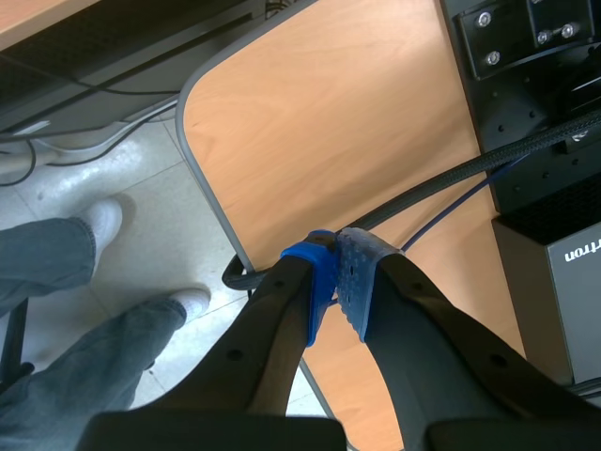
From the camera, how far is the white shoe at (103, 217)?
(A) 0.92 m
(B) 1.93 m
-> (A)
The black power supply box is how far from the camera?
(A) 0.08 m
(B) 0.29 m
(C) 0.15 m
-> (B)
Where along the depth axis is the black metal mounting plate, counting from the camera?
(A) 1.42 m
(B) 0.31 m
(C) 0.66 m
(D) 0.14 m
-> (B)
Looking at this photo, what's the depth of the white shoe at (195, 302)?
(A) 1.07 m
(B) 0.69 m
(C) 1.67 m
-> (A)
